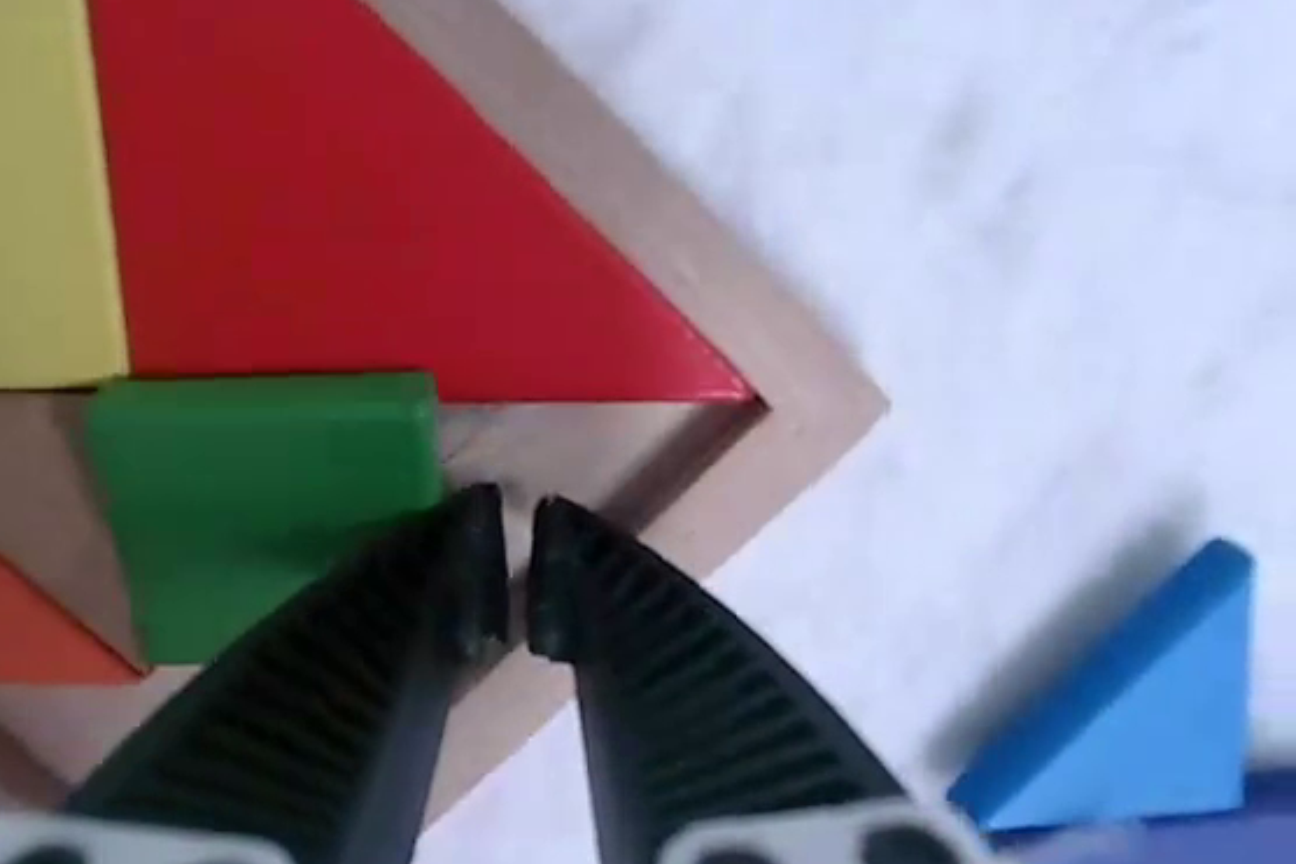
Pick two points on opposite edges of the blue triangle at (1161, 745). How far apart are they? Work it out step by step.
Physical size ≈ 2.5 cm
Opposite edges: (1079, 654), (1221, 812)
Size in pixels = sqrt((1221 - 1079)^2 + (812 - 654)^2) = 212 px
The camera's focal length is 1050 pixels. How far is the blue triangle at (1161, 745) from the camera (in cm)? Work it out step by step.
Distance = focal length * physical size / size in pixels = 1050 * 2.5 / 212 = 12.4 cm
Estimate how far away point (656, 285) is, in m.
0.110
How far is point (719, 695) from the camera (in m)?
0.092
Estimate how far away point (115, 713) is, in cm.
13.1
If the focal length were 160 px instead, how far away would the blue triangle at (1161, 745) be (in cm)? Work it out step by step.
Distance = focal length * physical size / size in pixels = 160 * 2.5 / 212 = 1.9 cm
